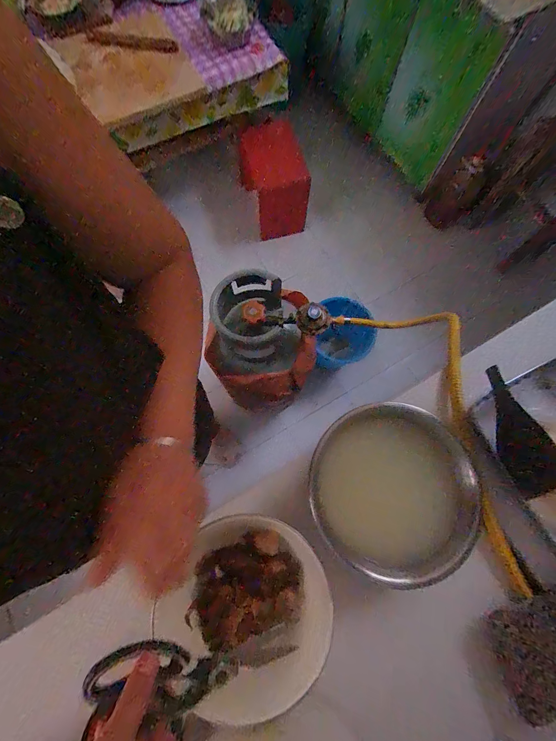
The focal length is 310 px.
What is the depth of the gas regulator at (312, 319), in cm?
73.4
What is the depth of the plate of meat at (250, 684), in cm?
38.9
